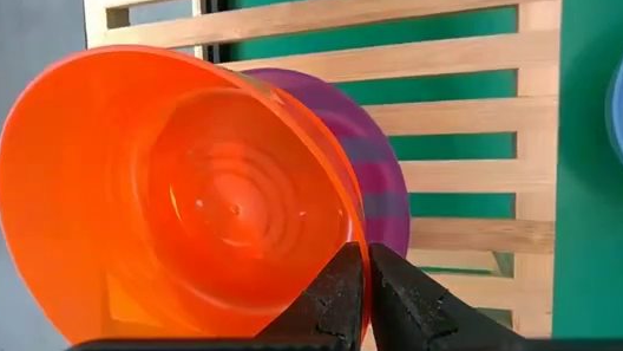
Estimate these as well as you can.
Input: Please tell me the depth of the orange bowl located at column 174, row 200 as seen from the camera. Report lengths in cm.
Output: 15.5 cm
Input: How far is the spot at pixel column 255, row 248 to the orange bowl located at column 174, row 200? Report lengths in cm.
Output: 3.8 cm
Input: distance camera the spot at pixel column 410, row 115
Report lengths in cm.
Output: 17.8 cm
